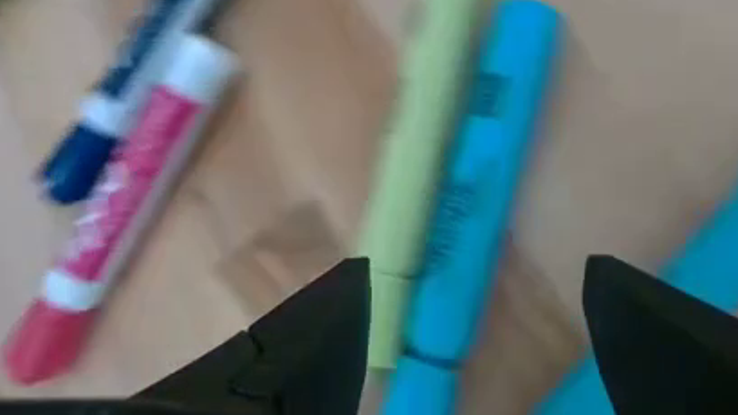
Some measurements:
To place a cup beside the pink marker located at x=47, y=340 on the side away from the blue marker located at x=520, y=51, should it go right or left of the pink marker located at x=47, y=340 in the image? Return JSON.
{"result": "left"}
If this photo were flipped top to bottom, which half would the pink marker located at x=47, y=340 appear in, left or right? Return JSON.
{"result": "left"}
